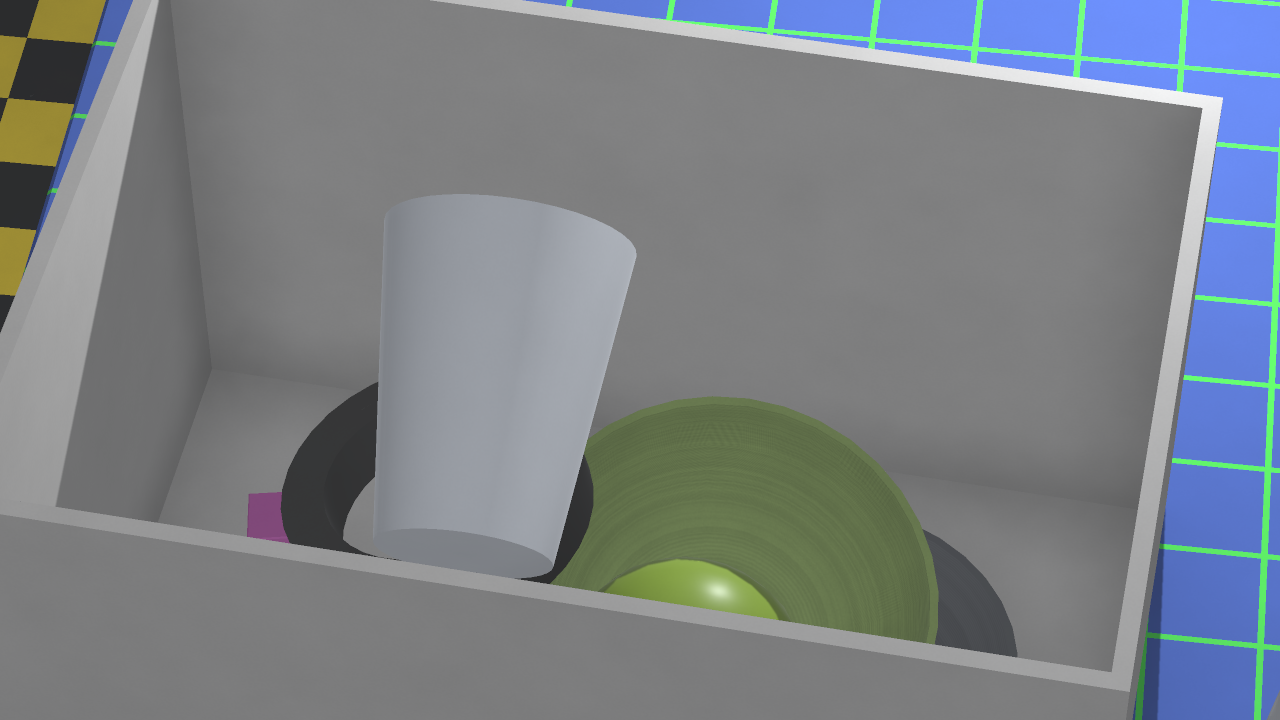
more remote of the cup at column 489, row 376 and the surface at column 786, row 402 = surface at column 786, row 402
camera range to the surface at column 374, row 335 (metres) = 1.67
the surface at column 1044, row 570 depth estimate (metres) = 1.63
range to the surface at column 288, row 309 (metres) = 1.66
lens-to-surface at column 1198, row 580 distance (metres) = 1.63
